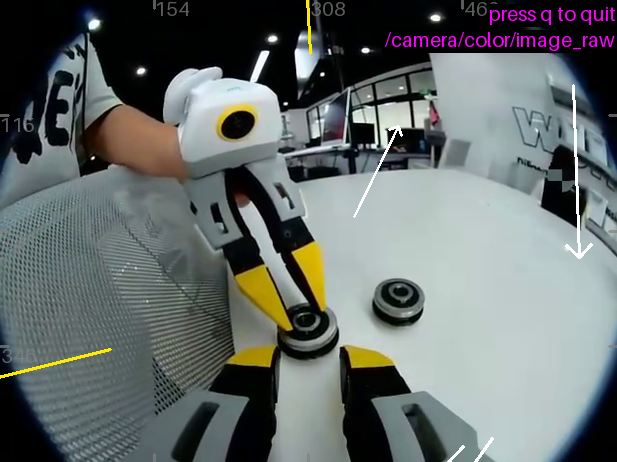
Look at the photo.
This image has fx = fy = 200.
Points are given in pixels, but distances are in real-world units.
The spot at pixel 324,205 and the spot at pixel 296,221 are 28 centimetres apart.
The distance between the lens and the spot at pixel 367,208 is 37 centimetres.
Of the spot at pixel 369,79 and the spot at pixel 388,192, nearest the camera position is the spot at pixel 388,192.
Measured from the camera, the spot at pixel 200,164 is 11 centimetres away.
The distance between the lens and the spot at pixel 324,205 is 41 centimetres.
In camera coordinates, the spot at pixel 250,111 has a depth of 10 centimetres.
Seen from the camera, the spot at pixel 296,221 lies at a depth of 14 centimetres.
